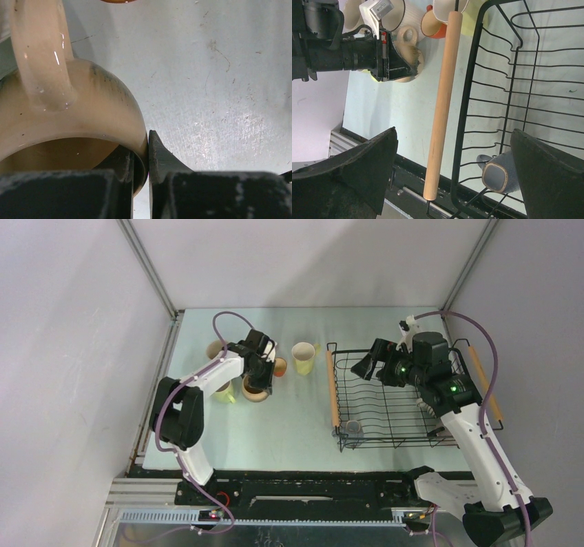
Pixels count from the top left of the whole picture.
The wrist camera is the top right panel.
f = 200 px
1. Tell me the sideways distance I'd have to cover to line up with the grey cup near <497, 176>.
It's 6.5 centimeters to the right.
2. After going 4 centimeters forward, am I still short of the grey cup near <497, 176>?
No.
